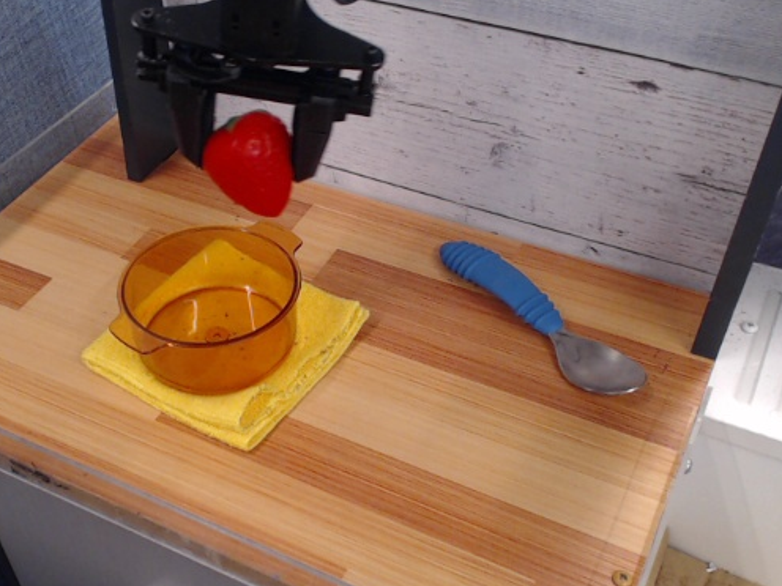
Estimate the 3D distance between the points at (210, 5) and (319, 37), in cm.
4.8
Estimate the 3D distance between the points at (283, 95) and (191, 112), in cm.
3.9
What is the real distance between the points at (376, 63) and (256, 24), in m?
0.051
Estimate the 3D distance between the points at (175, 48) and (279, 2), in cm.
5.8
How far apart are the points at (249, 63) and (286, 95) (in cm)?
2.7
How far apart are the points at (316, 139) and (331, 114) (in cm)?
1.5
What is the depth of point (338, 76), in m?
0.396
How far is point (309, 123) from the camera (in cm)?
40.2
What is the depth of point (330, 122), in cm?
40.1
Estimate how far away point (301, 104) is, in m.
0.395
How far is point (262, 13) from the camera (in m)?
0.365
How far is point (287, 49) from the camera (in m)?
0.378
